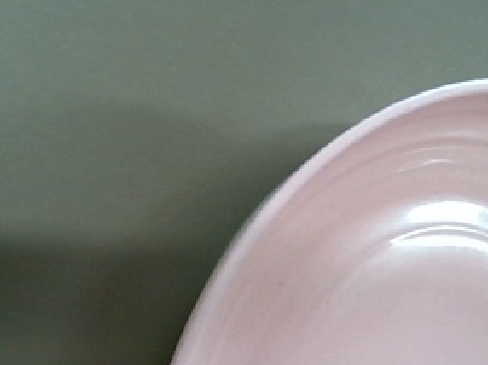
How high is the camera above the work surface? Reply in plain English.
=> The camera is at 221 millimetres.
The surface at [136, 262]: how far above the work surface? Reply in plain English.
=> Its height is 0 millimetres.
